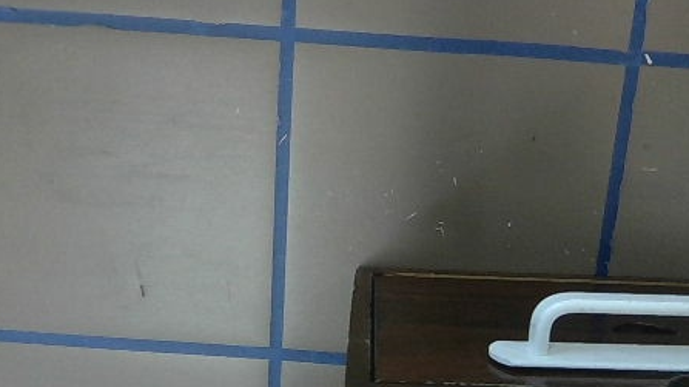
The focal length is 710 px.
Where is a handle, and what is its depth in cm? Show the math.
Position in the image: (535, 353)
Edge pixels: (671, 369), (673, 295)
Size in the image = √((673 − 671)² + (369 − 295)²) = 74 px
True size ≈ 4.2 cm
Depth = focal length × true size ÷ size in the image = 710 × 4.2 ÷ 74 = 40.3 cm
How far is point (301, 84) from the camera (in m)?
0.50
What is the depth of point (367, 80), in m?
0.50
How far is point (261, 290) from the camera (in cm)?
53.0
